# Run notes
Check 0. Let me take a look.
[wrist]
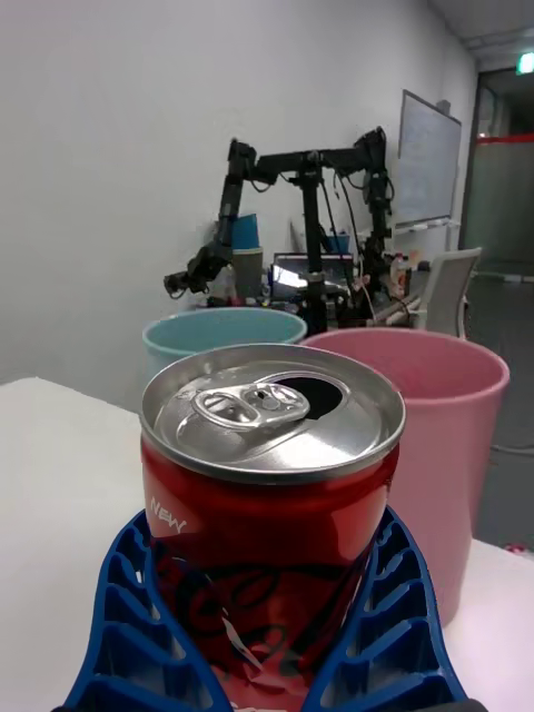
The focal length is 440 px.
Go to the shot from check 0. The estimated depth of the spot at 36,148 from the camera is 1.38 m.
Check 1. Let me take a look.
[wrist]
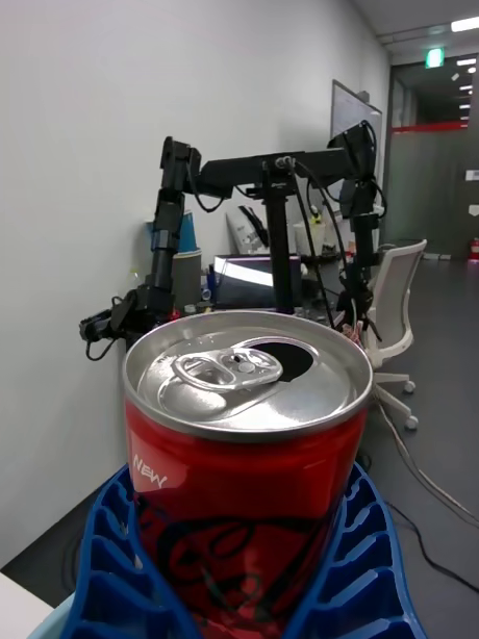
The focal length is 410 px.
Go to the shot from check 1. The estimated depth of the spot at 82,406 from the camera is 1.57 m.
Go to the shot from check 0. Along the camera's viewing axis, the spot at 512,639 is 0.35 m out.
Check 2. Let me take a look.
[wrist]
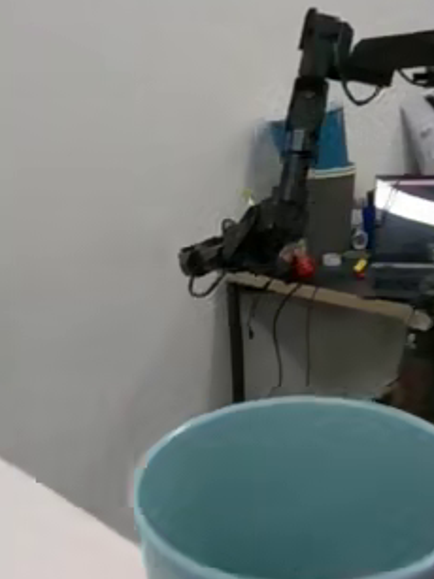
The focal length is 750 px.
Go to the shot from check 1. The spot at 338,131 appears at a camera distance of 3.03 m.
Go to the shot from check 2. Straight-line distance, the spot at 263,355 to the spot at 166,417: 0.35 m.
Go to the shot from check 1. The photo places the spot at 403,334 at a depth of 2.21 m.
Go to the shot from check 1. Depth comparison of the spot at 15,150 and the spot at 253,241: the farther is the spot at 253,241.
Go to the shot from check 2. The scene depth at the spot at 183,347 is 1.93 m.
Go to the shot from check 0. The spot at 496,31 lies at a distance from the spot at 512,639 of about 6.17 m.
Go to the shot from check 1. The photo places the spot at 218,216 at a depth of 2.27 m.
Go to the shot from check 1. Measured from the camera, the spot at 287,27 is 2.76 m away.
